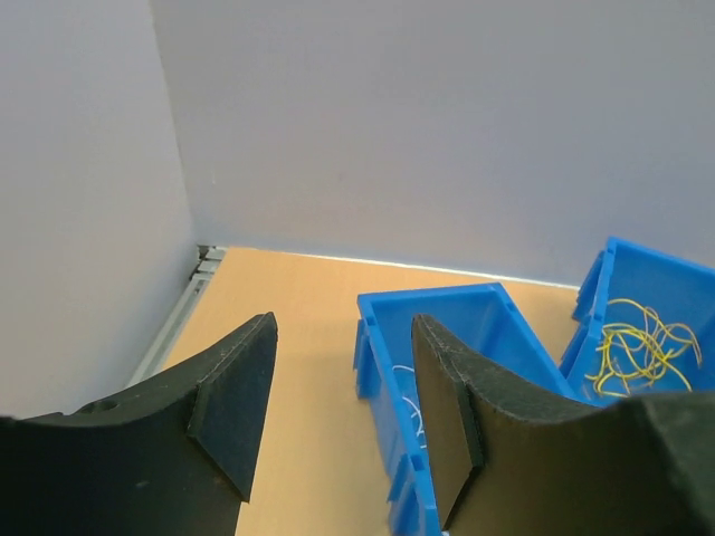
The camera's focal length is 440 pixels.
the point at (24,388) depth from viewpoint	34 centimetres
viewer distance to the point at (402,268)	64 centimetres
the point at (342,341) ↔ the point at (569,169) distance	35 centimetres
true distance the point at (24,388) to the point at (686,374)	67 centimetres
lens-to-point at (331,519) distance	36 centimetres
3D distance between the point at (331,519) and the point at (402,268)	36 centimetres
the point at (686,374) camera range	51 centimetres
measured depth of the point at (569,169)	53 centimetres
